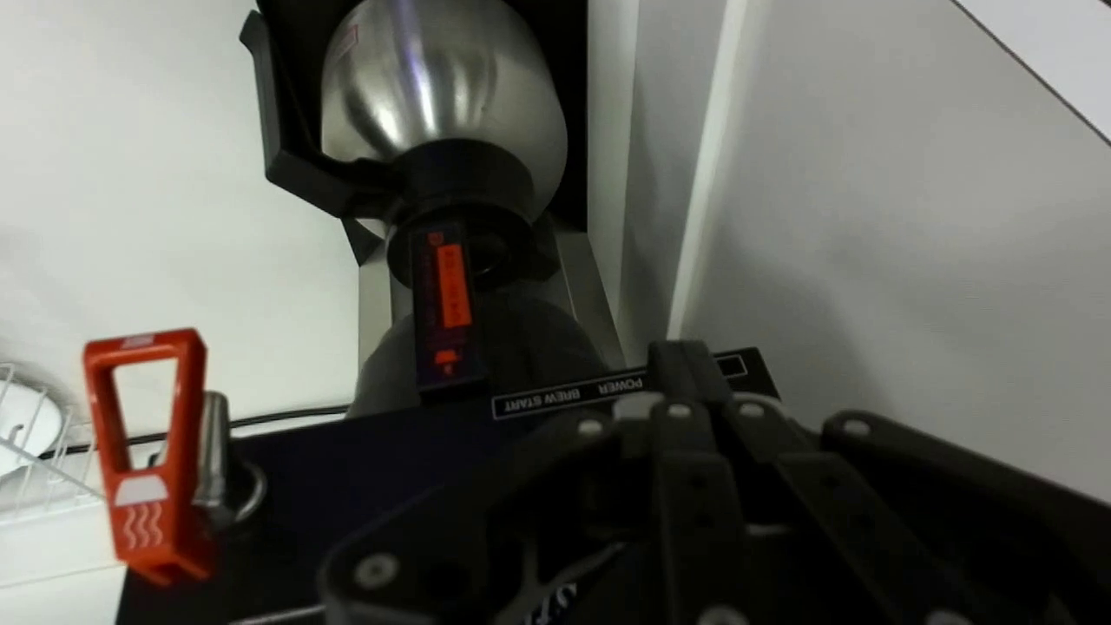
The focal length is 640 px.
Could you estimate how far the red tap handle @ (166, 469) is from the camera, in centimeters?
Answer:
15.6 centimeters.
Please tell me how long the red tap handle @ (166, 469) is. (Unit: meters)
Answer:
0.066 meters.
